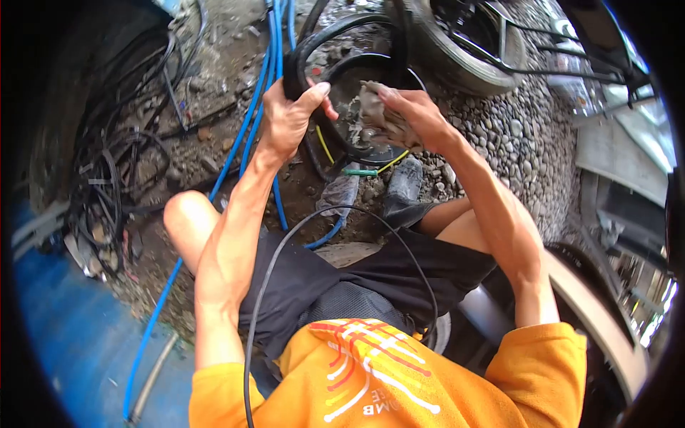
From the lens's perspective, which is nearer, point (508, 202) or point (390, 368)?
point (390, 368)

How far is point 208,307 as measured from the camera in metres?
0.231

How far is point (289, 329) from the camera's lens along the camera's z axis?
35.6cm

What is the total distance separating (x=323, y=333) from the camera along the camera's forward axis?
286mm

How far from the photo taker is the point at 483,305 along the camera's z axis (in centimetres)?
70.2

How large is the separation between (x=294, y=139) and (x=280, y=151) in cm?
2.3

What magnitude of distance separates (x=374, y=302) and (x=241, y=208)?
0.864ft

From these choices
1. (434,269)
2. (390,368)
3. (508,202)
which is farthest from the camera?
(434,269)

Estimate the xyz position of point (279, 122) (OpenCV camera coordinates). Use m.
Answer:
(-0.083, -0.120, 0.234)

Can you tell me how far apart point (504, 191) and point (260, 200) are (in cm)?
33.7

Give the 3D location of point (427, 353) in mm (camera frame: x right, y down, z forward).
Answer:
(105, 176, 242)

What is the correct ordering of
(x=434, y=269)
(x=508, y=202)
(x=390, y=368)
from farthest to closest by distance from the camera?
1. (x=434, y=269)
2. (x=508, y=202)
3. (x=390, y=368)

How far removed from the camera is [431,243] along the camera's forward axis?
15.93 inches

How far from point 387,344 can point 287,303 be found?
7.45 inches

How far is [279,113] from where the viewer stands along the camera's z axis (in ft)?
0.771

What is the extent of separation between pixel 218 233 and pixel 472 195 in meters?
0.362

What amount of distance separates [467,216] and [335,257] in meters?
0.365

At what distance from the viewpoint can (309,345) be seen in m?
0.303

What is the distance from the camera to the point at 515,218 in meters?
0.236

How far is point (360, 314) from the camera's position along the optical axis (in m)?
0.344

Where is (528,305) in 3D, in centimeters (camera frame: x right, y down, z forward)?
(22.5, 10.4, 19.1)

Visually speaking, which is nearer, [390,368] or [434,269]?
[390,368]
